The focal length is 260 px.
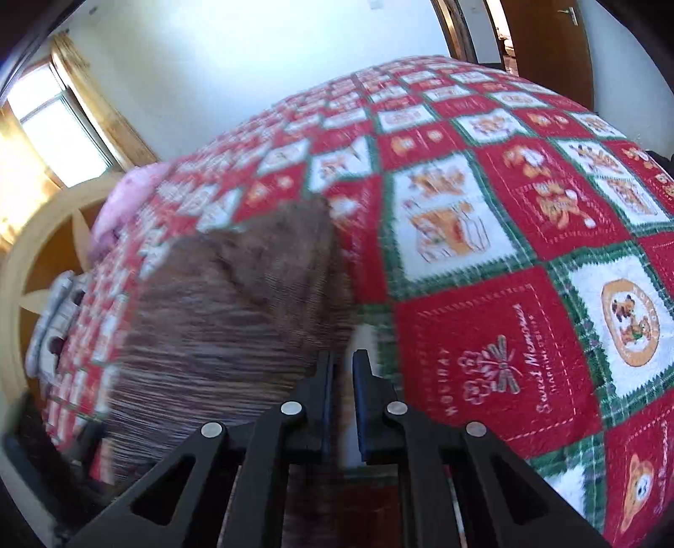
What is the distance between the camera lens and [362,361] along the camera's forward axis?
10.9 centimetres

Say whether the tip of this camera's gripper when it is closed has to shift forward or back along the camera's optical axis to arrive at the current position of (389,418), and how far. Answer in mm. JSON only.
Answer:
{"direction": "back", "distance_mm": 57}

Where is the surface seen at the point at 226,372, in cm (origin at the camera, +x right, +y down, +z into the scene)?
(-6.3, 4.6, 12.8)

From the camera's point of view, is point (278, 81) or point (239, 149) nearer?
point (239, 149)

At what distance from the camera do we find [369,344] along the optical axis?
142 millimetres

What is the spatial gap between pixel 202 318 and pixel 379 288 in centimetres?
11.4

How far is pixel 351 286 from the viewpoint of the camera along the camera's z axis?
169 millimetres

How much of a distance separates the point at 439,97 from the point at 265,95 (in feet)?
5.193

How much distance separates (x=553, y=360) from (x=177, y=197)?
80.1 centimetres

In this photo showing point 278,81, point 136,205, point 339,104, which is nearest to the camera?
point 339,104

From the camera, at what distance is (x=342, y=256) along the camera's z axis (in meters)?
0.184

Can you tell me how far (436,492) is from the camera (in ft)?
0.139

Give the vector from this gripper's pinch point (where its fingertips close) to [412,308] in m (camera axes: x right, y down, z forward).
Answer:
(0.040, -0.026, 0.015)

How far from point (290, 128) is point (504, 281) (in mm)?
540

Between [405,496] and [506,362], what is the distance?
3.47 inches

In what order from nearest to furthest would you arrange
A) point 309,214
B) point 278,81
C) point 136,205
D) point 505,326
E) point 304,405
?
point 304,405
point 505,326
point 309,214
point 136,205
point 278,81

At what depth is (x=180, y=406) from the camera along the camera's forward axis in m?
0.116

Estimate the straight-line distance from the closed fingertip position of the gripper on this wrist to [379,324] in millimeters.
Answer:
32

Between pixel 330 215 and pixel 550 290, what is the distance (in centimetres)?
17.9

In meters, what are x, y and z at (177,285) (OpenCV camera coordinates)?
(-0.123, -0.003, 0.167)

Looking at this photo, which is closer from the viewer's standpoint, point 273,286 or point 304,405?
point 304,405

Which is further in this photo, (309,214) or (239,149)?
(239,149)

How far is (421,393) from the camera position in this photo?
4.50 inches

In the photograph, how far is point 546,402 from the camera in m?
0.083

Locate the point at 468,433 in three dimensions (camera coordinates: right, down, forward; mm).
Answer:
(38, 43, 62)

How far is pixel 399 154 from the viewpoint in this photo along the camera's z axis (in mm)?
247

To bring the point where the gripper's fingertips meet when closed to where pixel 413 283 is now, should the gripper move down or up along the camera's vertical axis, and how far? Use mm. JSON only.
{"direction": "up", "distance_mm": 40}
